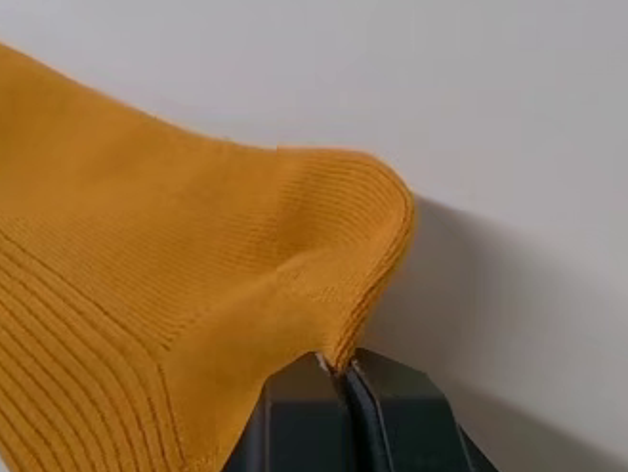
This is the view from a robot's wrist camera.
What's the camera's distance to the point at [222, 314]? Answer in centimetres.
around 12.5 cm
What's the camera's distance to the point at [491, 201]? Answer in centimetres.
around 12.9 cm
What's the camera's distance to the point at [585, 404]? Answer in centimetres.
around 10.9 cm
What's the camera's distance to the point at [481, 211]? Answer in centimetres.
around 12.8 cm
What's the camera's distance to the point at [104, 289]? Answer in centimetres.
around 14.6 cm
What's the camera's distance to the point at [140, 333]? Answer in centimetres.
around 13.5 cm
